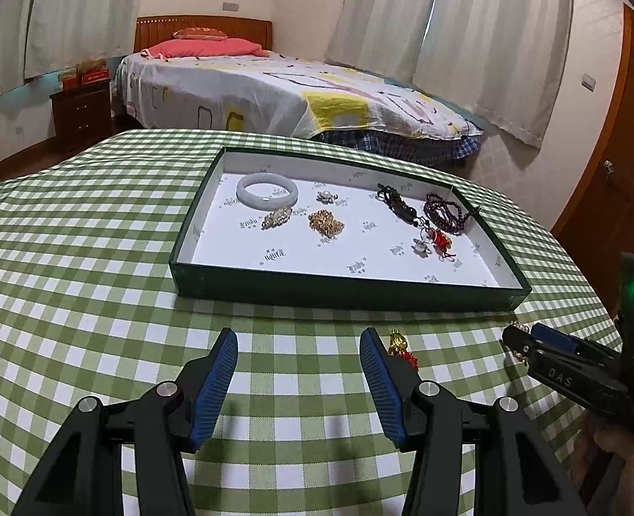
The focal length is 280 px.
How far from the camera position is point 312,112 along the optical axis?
1.766 feet

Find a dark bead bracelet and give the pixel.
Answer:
(445,211)

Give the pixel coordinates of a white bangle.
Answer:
(266, 190)

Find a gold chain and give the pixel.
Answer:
(325,223)

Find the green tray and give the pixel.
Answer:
(344, 289)

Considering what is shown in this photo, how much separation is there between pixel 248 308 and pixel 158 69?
1.425 meters

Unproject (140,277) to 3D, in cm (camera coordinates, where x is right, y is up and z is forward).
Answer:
(-13.9, -1.5, 19.1)

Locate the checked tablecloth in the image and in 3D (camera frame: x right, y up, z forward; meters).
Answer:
(71, 289), at (-0.197, -0.025, 0.162)

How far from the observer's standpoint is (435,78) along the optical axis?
1441 mm

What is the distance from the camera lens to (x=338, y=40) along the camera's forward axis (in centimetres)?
175.3

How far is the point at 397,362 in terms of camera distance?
94 mm

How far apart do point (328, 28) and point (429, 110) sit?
1480 mm

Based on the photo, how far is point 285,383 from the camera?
16.1cm

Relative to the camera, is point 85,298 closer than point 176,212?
Yes

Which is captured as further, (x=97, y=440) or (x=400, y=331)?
(x=400, y=331)

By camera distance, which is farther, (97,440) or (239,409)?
(239,409)

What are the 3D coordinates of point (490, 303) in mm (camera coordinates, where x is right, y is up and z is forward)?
(170, -43, 236)

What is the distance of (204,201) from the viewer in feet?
0.824

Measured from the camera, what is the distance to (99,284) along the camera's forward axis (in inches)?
6.88

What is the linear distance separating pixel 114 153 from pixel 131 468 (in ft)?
1.577

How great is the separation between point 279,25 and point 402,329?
3081mm

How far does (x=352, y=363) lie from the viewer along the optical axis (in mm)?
180
